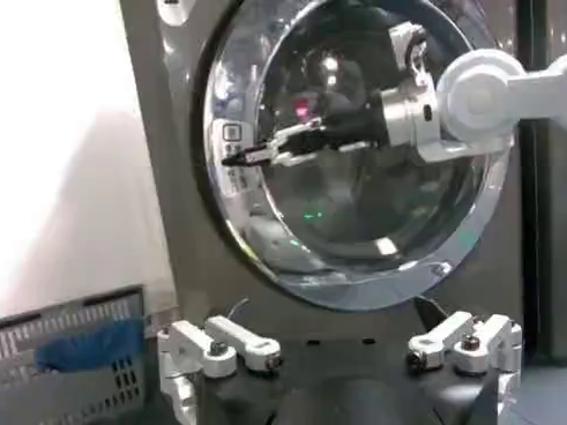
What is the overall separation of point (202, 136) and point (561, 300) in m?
0.852

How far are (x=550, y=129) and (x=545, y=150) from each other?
0.043 meters

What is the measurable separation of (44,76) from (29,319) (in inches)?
31.22

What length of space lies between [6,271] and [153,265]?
449 millimetres

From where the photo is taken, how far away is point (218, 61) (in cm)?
53.3

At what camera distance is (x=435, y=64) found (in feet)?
2.170

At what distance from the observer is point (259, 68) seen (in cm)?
54.9

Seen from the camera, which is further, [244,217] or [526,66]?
[526,66]

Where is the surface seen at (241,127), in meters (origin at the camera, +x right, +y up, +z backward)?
(-0.058, 0.121, -0.551)

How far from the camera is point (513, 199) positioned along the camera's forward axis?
76.7 cm

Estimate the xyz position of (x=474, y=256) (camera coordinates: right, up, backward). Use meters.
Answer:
(0.393, -0.091, -0.750)

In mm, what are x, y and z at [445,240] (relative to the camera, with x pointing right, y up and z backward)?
(301, -52, -684)

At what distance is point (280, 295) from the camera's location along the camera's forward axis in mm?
616

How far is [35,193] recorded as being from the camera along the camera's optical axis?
135.7 centimetres

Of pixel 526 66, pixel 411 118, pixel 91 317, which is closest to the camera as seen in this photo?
pixel 411 118

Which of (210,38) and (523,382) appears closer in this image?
(210,38)

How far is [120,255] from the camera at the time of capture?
1.475 m

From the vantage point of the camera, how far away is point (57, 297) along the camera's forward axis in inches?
55.00

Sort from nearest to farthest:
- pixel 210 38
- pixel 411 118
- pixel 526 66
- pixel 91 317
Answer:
pixel 411 118
pixel 210 38
pixel 526 66
pixel 91 317

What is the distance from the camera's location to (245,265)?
59.6 centimetres

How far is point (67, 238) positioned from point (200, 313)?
1.018 metres

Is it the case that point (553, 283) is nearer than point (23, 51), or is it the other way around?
point (553, 283)

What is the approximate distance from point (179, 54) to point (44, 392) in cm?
79.6
